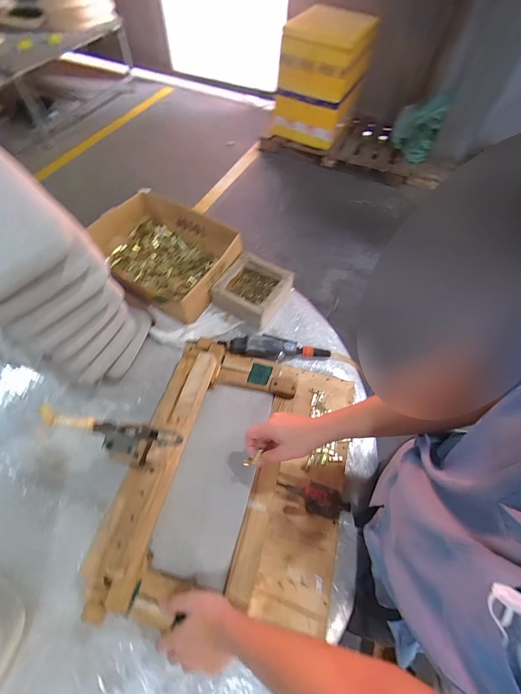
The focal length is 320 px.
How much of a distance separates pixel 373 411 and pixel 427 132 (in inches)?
84.50

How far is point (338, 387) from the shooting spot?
77.7 cm

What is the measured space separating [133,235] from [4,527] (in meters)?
0.836

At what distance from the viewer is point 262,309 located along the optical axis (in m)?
0.802

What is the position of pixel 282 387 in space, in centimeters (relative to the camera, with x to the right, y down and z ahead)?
(4.8, 9.1, 71.2)

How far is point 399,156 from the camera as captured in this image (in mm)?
2133

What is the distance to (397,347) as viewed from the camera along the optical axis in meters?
1.821

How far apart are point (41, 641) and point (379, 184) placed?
8.873 feet

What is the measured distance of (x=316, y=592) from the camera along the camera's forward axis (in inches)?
22.57

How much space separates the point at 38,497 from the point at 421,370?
1812mm

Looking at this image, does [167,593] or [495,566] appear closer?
[495,566]

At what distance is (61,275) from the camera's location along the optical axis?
0.511m

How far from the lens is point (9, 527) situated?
62.9 cm

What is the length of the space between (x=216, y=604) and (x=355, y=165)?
8.993 feet

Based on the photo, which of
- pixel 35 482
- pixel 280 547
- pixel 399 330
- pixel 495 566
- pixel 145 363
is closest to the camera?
pixel 495 566

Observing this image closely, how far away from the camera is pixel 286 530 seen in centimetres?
62.3

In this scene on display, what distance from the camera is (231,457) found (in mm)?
627

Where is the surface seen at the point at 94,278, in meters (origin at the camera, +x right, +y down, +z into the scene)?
(-0.296, -0.122, 0.571)

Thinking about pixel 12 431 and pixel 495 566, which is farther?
pixel 12 431

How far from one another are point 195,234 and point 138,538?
2.665 feet

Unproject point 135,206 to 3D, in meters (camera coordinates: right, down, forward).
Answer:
(-0.390, -0.440, 1.004)

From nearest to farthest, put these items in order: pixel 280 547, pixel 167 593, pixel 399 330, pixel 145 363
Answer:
pixel 167 593, pixel 280 547, pixel 145 363, pixel 399 330

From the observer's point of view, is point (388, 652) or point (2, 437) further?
point (2, 437)
